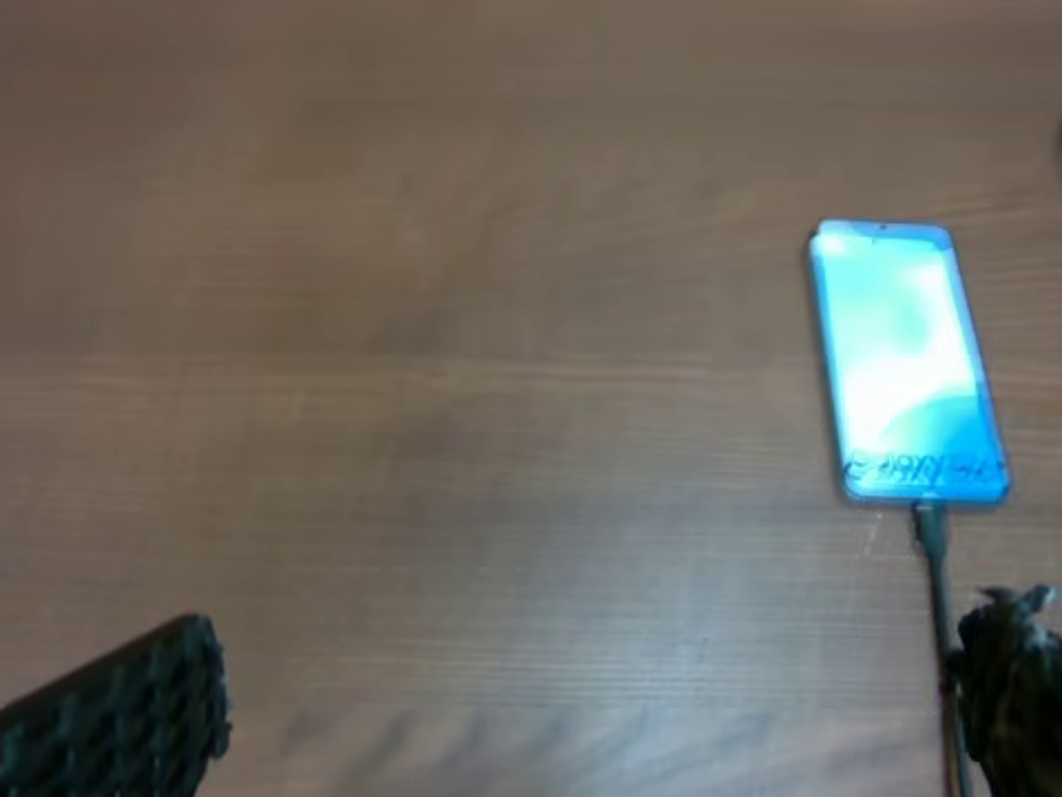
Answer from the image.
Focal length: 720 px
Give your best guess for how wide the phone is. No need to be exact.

8 cm

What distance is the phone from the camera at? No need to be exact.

34 cm

